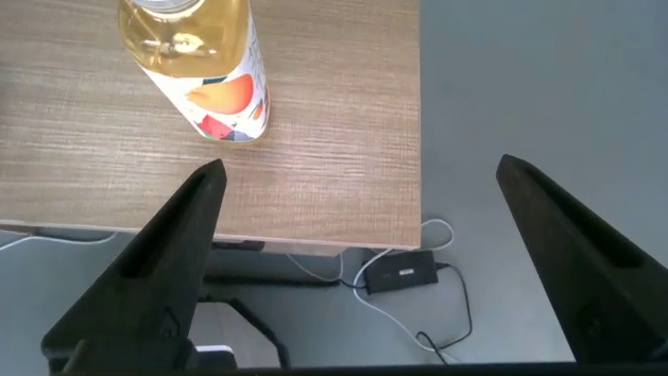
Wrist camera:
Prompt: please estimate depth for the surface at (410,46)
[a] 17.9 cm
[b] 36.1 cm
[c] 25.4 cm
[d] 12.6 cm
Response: b

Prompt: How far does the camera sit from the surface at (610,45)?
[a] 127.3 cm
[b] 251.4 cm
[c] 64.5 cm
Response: a

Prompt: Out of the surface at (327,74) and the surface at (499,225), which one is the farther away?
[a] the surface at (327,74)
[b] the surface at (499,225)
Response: b

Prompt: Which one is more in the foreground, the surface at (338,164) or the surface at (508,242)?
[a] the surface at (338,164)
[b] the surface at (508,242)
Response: a

